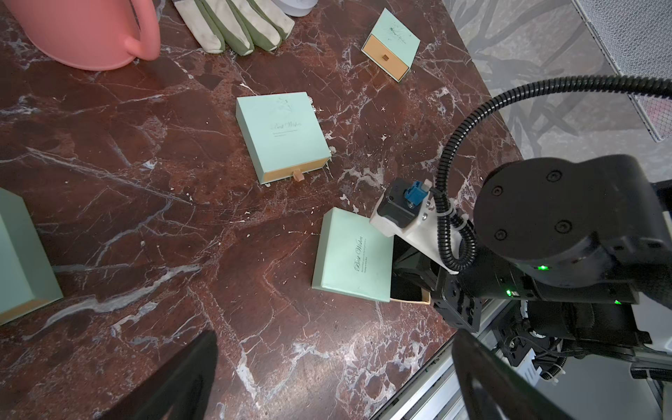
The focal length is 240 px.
Align with the box located at [283, 136]: left or right? -> Left!
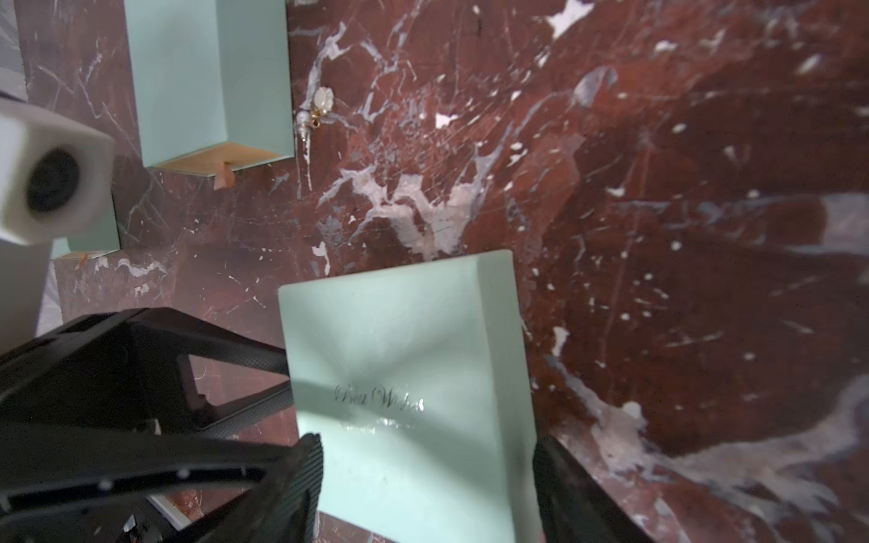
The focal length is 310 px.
Align with the box located at [209, 53]: left or right? -> Left!
